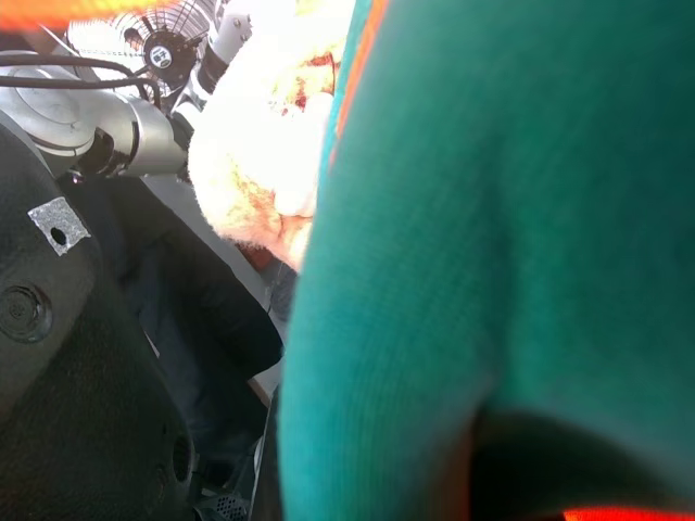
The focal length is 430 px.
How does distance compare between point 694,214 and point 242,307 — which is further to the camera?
point 242,307

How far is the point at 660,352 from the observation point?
0.177 ft

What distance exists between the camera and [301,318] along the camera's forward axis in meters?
0.058

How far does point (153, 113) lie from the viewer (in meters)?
0.368

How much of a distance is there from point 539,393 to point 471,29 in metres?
0.049

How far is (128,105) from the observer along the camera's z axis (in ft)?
1.134

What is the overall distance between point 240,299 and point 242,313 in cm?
2.8

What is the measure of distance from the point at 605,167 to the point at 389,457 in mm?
45

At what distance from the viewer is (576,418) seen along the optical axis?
0.061 metres

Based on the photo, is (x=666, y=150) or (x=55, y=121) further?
(x=55, y=121)

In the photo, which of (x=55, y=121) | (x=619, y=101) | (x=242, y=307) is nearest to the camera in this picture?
(x=619, y=101)

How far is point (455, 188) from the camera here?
0.173ft

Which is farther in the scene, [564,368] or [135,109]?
[135,109]

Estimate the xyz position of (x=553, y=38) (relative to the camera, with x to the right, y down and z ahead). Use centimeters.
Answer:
(2.4, -2.6, 4.9)

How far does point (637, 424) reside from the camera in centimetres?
5.9

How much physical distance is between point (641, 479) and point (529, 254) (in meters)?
0.042

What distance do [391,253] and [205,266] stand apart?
31.24 inches

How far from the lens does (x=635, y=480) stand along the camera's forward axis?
0.065 m

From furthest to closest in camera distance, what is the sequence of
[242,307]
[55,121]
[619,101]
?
[242,307], [55,121], [619,101]

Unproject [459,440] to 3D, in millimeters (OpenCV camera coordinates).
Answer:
(17, 26, 61)

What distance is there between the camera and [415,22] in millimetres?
50

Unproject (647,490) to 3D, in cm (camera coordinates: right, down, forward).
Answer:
(4.7, 3.5, 6.5)
